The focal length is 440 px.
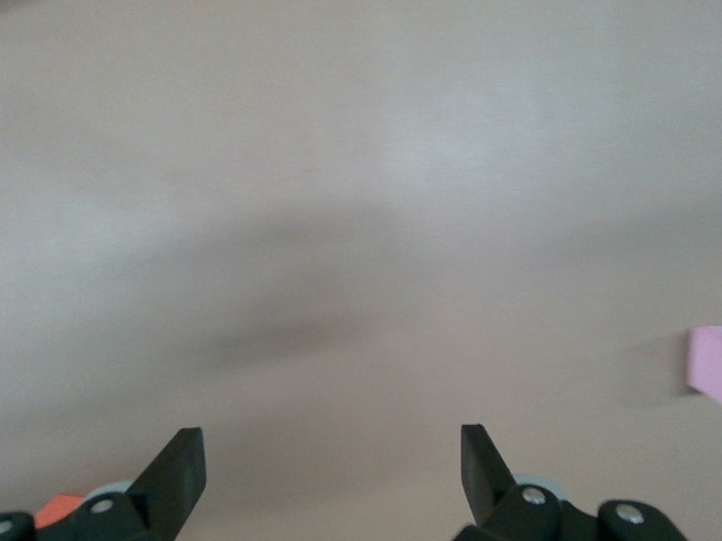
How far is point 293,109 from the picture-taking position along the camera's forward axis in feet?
1.33

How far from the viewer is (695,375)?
0.43 metres

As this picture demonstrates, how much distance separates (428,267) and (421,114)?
0.14 metres

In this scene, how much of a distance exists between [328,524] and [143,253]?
358 mm

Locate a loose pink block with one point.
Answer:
[709,364]

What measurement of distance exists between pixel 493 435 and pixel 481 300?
15.0cm

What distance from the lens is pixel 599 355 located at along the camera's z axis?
44.3 cm

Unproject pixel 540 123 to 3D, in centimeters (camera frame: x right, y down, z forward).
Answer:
(16.4, -13.8, 40.1)

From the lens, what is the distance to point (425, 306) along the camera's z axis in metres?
0.44

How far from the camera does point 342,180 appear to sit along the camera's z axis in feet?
1.37

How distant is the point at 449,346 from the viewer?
446 millimetres

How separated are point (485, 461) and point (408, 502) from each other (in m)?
0.41

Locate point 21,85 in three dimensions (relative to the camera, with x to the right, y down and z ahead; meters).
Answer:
(-0.323, -0.177, 0.409)

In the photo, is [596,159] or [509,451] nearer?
[596,159]

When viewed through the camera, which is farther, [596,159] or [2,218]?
[2,218]

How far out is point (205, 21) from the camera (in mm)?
394

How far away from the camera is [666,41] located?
1.260ft
